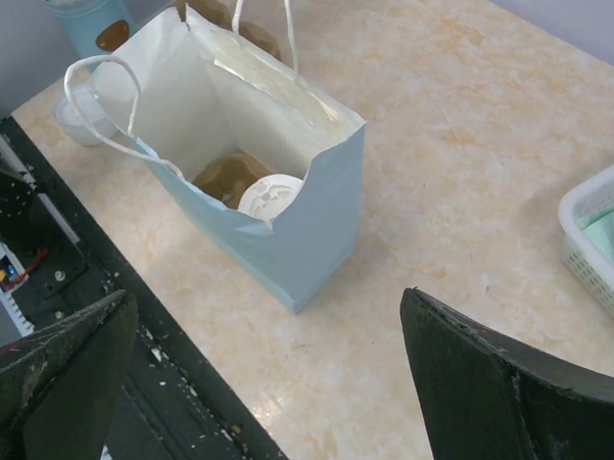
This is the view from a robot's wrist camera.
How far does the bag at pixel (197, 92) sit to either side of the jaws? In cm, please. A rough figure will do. Left: 8cm.
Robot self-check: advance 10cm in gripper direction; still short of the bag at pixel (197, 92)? Yes.
